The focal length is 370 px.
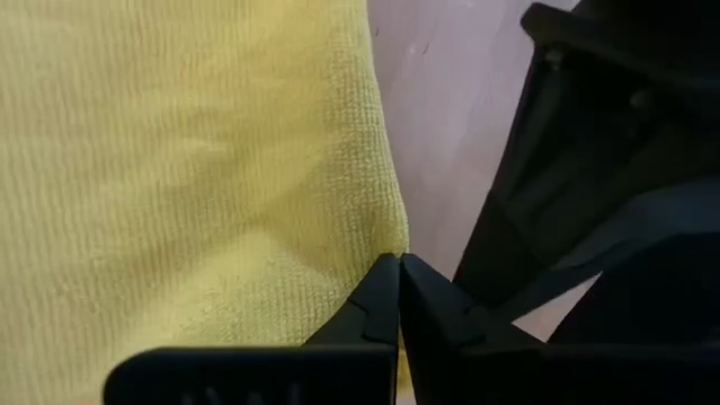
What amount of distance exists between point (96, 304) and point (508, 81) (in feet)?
0.67

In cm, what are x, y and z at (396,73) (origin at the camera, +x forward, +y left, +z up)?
(15.7, -1.5, 5.5)

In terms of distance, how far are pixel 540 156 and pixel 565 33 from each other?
1.03 inches

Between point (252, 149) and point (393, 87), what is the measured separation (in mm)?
68

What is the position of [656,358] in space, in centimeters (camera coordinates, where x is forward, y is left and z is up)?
(3.4, -2.8, -1.5)

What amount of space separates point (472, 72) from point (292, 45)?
99 millimetres

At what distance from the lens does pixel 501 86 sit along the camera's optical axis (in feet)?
0.63

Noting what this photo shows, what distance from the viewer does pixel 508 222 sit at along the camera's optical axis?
0.290 ft

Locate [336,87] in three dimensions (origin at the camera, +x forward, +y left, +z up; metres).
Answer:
(0.119, 0.008, 0.037)

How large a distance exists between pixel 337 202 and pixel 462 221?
0.09 m

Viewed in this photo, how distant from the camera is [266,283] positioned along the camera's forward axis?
11.5 cm

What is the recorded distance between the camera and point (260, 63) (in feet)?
0.41

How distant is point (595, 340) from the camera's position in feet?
0.37

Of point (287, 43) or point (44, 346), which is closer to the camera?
point (44, 346)

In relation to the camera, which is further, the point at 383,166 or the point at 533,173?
the point at 383,166

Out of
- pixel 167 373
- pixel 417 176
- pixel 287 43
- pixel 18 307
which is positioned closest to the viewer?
pixel 167 373

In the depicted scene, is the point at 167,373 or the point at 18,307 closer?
the point at 167,373

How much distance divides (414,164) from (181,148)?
0.308 ft

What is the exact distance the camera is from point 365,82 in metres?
0.12

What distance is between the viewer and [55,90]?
0.10 meters

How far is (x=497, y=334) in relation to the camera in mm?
60

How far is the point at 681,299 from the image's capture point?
10.2 centimetres

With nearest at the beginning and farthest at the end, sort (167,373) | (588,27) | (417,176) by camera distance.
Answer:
(167,373), (588,27), (417,176)
